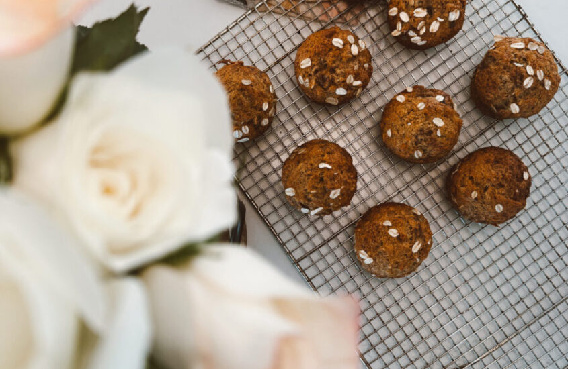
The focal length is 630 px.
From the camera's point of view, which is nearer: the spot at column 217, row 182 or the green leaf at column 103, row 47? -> the spot at column 217, row 182
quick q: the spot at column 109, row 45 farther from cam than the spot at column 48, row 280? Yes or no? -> yes
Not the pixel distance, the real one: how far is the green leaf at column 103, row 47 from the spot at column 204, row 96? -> around 5.2 centimetres
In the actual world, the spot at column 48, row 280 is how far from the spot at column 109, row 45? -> around 8.9 centimetres
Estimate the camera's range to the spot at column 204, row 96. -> around 18.2 centimetres
